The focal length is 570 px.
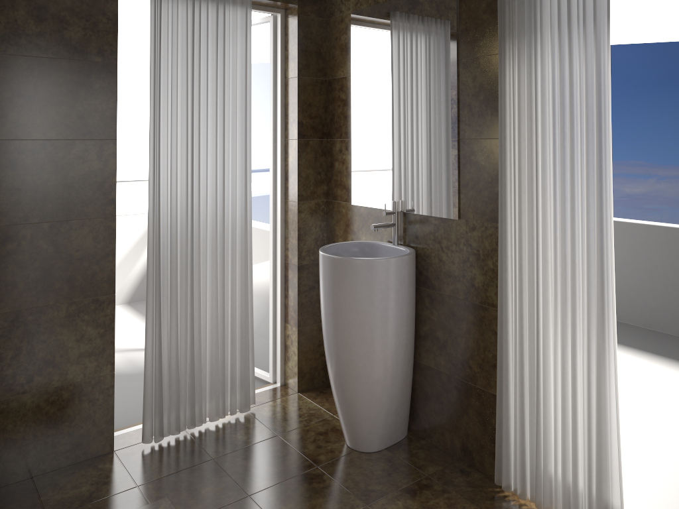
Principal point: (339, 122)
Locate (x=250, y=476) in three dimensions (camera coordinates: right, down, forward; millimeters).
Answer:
(-374, 1497, 2421)

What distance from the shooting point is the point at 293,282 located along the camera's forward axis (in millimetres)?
3278

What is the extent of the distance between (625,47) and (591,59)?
14.7 metres

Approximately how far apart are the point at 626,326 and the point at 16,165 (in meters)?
4.35

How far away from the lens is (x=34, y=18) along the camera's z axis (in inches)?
97.2

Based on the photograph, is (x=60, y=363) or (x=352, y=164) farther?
(x=352, y=164)

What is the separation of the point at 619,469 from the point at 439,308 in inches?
36.0

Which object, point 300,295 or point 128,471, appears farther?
point 300,295

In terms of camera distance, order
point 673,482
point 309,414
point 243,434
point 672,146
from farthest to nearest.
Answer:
point 672,146 → point 309,414 → point 243,434 → point 673,482

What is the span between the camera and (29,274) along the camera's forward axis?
2.43 meters

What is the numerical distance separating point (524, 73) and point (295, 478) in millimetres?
1933

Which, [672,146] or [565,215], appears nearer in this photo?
[565,215]

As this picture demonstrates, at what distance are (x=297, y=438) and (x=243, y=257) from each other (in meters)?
0.89

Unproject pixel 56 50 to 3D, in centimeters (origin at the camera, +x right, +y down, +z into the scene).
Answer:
(-125, -32, 252)

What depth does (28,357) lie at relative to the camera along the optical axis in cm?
242

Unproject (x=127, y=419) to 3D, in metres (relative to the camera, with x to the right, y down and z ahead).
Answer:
(-1.10, 1.54, 2.98)

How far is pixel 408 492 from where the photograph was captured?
7.59ft

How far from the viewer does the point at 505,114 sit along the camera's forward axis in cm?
234

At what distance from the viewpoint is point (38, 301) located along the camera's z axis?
8.04ft

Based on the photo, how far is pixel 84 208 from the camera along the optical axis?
8.44 ft

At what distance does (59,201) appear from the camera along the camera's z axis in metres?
2.51

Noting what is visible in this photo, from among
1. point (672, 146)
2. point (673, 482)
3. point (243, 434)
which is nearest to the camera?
point (673, 482)

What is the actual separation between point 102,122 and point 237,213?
0.83m
